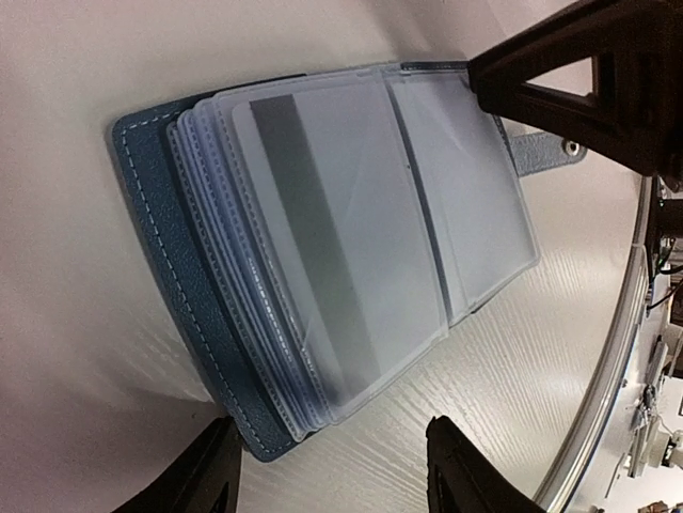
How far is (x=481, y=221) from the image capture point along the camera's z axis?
0.134 metres

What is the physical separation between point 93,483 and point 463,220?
0.150 meters

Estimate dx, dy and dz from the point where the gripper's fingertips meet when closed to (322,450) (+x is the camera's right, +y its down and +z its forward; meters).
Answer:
(-0.003, 0.016, 0.020)

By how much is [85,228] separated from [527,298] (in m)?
0.205

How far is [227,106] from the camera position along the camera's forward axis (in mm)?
81

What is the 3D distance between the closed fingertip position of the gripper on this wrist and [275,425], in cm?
1.7

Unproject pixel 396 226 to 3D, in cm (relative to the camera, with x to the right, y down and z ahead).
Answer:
(2.0, -0.8, 10.9)

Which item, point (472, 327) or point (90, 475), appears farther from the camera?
point (472, 327)

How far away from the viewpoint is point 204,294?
86 millimetres

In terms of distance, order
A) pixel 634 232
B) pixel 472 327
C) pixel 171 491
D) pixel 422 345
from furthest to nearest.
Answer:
1. pixel 634 232
2. pixel 472 327
3. pixel 422 345
4. pixel 171 491

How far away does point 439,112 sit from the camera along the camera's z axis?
123mm

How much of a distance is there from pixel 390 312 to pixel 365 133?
5.4 centimetres

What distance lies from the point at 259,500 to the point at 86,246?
95mm

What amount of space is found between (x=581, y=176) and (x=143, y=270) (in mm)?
291

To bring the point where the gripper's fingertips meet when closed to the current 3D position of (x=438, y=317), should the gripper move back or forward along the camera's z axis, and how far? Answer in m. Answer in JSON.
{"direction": "forward", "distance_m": 0.027}

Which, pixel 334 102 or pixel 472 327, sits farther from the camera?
pixel 472 327

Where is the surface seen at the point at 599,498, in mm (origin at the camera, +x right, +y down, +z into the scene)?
(478, 442, 421)

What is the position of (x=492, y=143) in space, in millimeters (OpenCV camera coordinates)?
(68, -46, 140)

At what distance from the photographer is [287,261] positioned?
90 mm

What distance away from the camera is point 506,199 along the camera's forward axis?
144mm

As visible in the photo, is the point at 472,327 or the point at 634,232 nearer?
the point at 472,327

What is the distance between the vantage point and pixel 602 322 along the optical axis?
0.288 meters

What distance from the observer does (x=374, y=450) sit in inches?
4.97

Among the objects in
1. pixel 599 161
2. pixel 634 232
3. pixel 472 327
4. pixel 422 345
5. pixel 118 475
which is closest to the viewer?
pixel 118 475

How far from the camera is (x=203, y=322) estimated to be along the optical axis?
0.285 feet

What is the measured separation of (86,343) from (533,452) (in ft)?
0.940

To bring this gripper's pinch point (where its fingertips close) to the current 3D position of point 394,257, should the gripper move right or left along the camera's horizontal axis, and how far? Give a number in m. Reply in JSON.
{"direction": "right", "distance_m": 0.019}
